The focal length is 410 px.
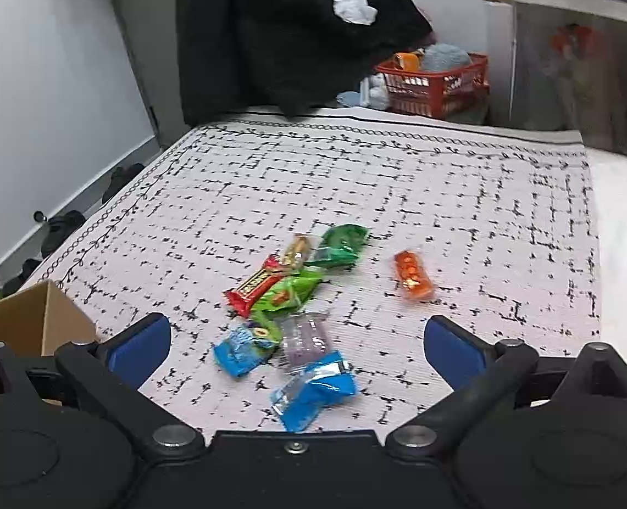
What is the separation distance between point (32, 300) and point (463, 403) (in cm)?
38.1

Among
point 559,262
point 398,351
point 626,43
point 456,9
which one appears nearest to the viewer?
point 398,351

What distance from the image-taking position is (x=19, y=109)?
106.1 cm

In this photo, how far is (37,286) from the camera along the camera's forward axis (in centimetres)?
31.3

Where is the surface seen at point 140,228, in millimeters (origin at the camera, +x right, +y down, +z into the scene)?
(-226, -31, 505)

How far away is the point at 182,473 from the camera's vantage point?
5.1cm

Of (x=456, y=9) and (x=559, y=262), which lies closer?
(x=559, y=262)

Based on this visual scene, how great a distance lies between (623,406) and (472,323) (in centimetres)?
26.9

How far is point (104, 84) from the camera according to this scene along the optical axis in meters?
1.341

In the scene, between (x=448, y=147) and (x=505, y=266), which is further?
(x=448, y=147)

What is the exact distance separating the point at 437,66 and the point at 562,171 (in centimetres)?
30.2

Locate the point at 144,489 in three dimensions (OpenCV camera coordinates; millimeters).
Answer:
(-22, 33, 46)

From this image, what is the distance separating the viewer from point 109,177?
58.06 inches

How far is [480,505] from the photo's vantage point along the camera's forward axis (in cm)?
4.3

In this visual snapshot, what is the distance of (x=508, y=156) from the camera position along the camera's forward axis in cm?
46.7

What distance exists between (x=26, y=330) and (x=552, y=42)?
983 mm

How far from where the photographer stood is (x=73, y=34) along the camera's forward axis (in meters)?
1.141

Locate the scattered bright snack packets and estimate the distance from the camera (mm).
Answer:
(284, 297), 356 mm
